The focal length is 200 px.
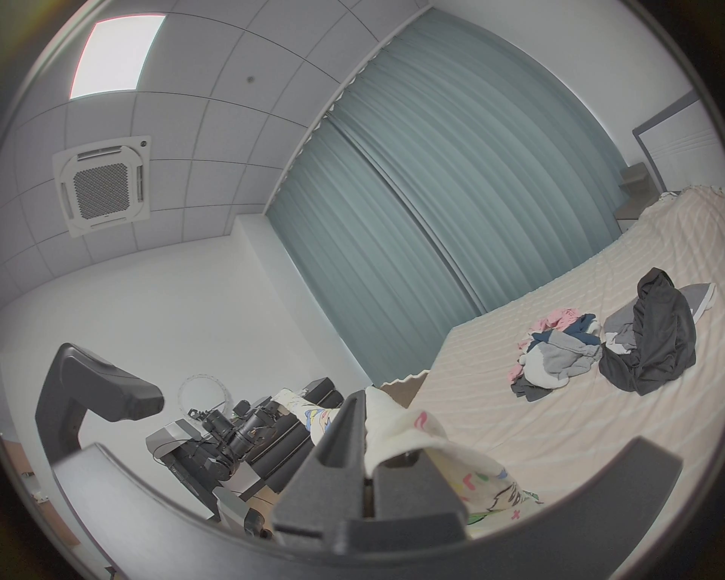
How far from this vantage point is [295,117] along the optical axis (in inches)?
61.17

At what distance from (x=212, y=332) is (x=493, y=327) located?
2.569 meters

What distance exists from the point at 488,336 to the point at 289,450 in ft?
6.201

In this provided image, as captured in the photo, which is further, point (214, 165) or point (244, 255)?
point (244, 255)

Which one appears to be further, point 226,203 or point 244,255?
point 244,255

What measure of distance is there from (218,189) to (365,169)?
167.8cm

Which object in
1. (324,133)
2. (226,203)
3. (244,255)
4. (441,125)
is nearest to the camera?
(441,125)

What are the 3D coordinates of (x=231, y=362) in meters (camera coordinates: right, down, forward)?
(-1.396, 0.770, 1.776)

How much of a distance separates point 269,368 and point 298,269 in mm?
1290

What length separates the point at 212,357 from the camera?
166.3 centimetres

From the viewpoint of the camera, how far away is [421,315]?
1.810 metres

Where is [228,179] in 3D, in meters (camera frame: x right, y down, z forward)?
(-1.503, -1.238, 1.747)

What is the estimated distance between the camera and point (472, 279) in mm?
1452

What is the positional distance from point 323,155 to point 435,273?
1.711m

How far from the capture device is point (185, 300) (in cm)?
172.1

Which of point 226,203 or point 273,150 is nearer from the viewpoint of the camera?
point 273,150

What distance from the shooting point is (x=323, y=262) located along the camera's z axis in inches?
88.86

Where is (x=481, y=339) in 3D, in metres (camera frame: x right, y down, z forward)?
(0.715, 0.297, 1.044)

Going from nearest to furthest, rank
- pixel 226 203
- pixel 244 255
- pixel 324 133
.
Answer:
pixel 324 133, pixel 226 203, pixel 244 255

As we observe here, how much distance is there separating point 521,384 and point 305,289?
93.48 inches

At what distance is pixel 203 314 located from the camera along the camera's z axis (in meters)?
1.804

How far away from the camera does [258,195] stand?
2.271 meters

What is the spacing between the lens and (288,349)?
7.432 ft
